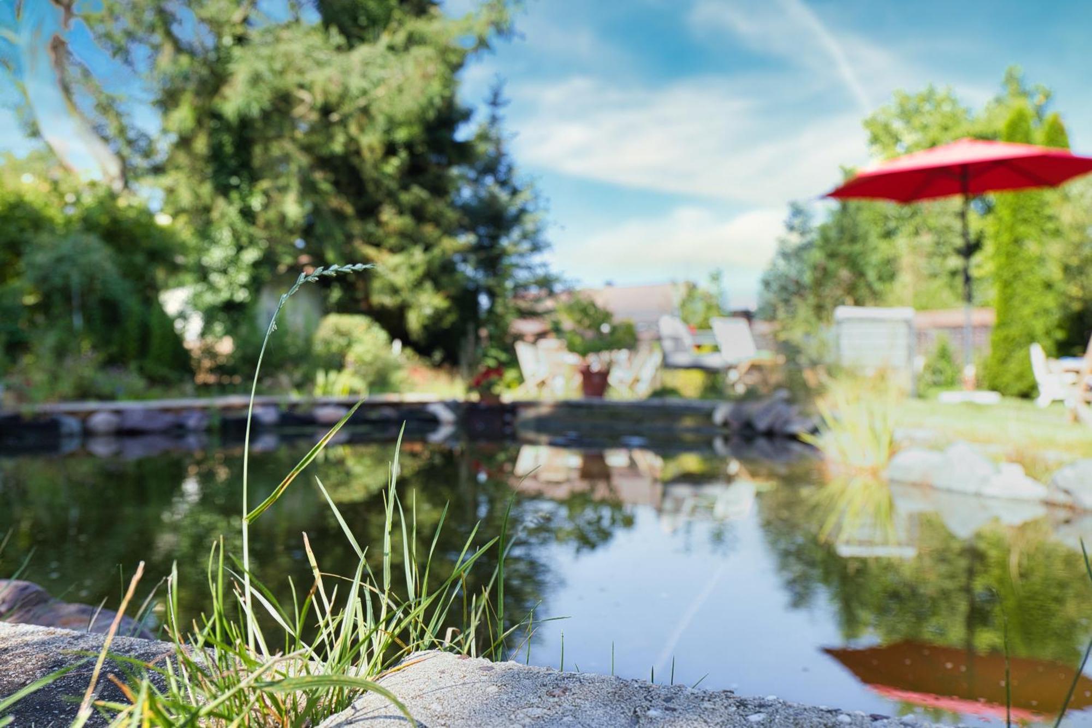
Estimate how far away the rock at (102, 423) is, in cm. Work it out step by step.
Opposite edges: (85, 423), (120, 423)
Physical span ≈ 36.6 cm
Span in the image = 120 − 85 = 35 px
Focal length ≈ 800 px
Depth = focal length × physical span ÷ span in the image = 800 × 36.6 ÷ 35 = 836.6 cm
